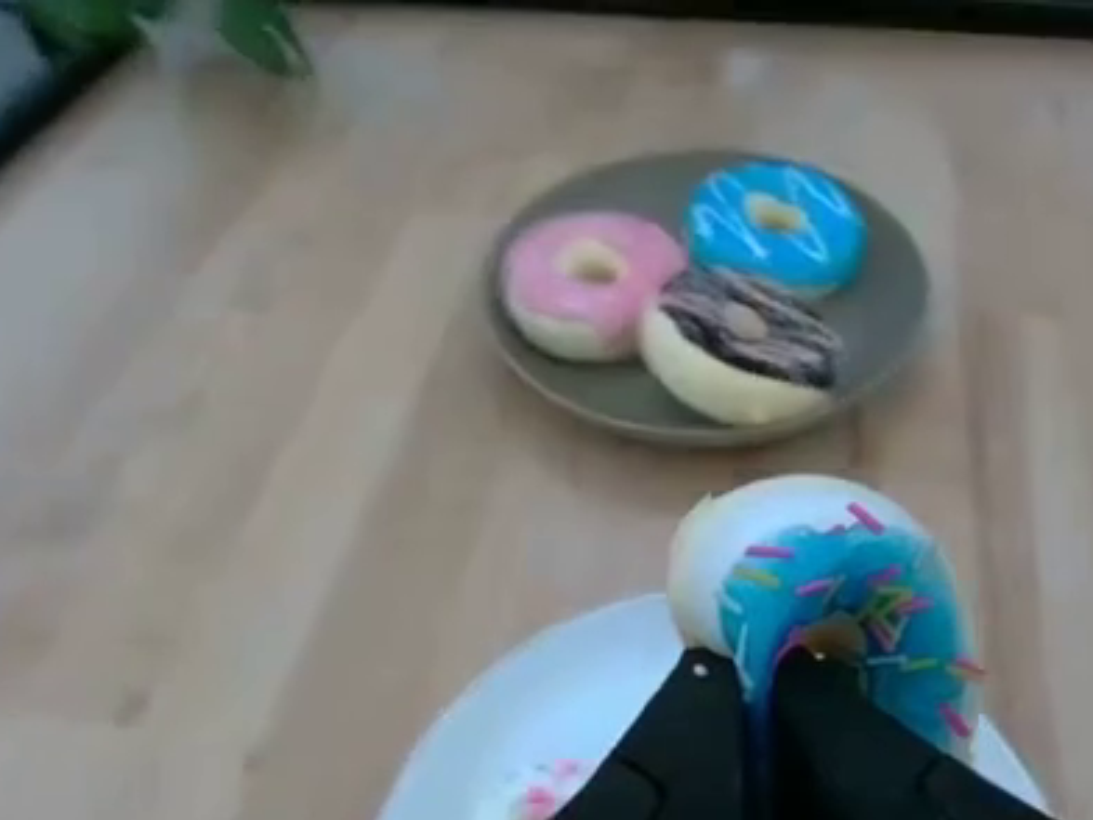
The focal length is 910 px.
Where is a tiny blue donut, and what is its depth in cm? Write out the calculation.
Pixel: (776, 227)
Edges: (691, 195), (862, 248)
Size in pixels = √((862 − 691)² + (248 − 195)²) = 179 px
True size ≈ 8.2 cm
Depth = focal length × true size ÷ size in pixels = 910 × 8.2 ÷ 179 = 41.7 cm
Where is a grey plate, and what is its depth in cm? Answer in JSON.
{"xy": [609, 391], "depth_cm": 37.3}
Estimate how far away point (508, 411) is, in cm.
38.7
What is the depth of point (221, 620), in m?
0.33
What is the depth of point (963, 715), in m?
0.11
